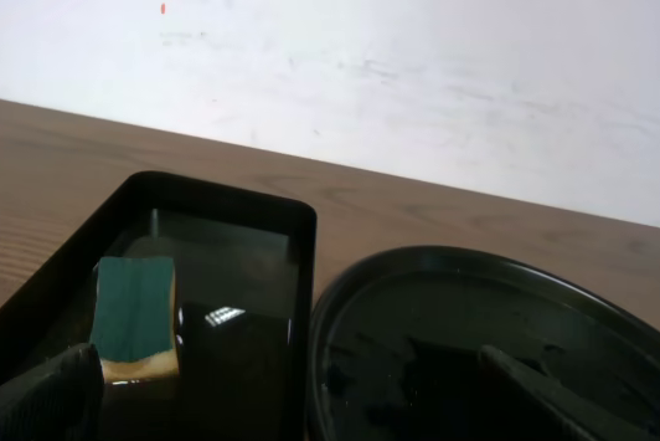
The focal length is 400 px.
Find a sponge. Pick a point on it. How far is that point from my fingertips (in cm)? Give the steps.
Where the fingertips would meet: pixel (280, 366), depth ≈ 9.5 cm
Sponge: pixel (134, 311), depth ≈ 26.7 cm
Forward = object depth − fingertip depth = 26.7 − 9.5 = 17.2 cm
Right of the fingertips ≈ -9.9 cm
Down from the fingertips ≈ 2.4 cm
Total distance = √(forward² + right² + down²) = √(17.2² + (-9.9)² + 2.4²) = 20.0 cm
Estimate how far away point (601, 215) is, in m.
0.641
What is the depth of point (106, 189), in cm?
44.6
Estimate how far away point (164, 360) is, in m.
0.250
